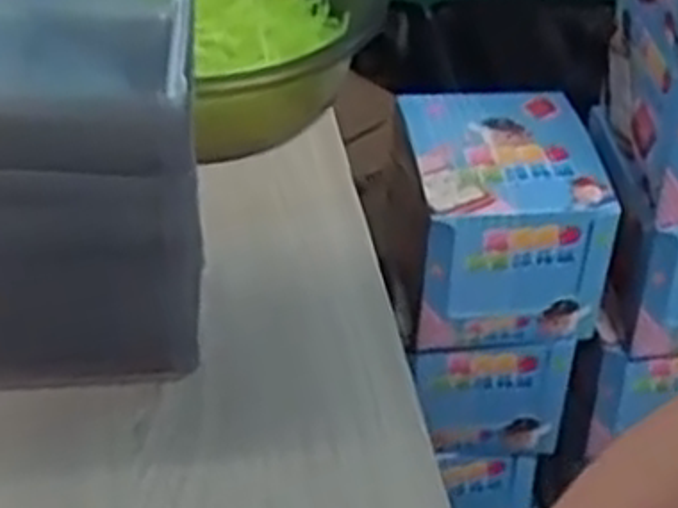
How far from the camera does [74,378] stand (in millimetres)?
562

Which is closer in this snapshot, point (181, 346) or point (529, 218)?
point (181, 346)

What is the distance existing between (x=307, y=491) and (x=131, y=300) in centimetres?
11.4

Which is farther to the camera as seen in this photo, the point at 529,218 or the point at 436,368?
the point at 436,368

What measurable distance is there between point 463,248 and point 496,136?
0.384 ft

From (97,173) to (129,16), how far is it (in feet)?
0.285

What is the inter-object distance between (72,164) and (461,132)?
514 mm

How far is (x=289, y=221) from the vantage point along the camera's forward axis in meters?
0.657

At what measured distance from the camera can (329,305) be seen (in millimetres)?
620

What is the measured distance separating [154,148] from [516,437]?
63.1 cm

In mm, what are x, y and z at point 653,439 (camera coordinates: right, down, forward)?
(105, 62, 394)

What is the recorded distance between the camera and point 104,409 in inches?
21.90

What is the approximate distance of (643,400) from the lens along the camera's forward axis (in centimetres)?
100.3

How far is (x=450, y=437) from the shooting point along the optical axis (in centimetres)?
102.6

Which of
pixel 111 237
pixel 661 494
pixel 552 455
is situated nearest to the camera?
pixel 661 494

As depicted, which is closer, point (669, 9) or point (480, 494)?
point (669, 9)

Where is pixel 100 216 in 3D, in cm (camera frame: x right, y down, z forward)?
(-9.9, -1.6, 50.2)

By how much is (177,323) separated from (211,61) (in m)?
0.225

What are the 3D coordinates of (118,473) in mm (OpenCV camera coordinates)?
(-93, 92, 523)

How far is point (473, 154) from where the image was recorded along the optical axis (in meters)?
0.926

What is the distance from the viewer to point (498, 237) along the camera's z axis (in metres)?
0.884

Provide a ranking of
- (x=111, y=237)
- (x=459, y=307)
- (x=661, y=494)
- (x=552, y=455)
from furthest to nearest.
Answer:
(x=552, y=455)
(x=459, y=307)
(x=111, y=237)
(x=661, y=494)

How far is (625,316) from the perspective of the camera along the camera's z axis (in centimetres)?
94.9
